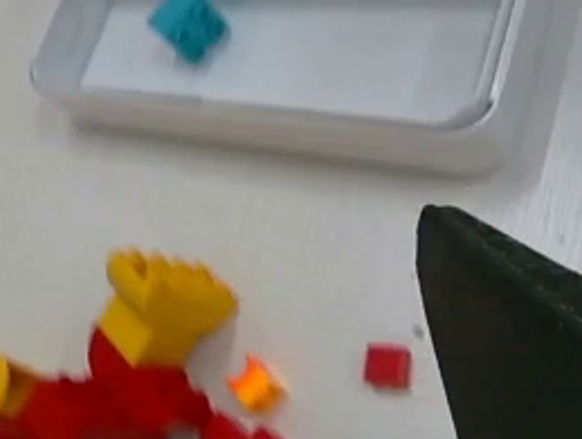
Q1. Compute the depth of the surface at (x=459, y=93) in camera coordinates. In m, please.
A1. 0.406 m

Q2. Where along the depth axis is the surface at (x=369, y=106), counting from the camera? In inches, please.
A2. 16.7 in

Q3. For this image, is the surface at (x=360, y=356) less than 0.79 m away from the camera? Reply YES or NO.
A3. YES

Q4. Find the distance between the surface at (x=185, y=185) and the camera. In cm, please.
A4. 46.4 cm

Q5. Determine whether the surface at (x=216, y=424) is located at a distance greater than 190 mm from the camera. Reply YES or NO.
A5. YES

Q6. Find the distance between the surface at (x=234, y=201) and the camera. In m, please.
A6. 0.447 m

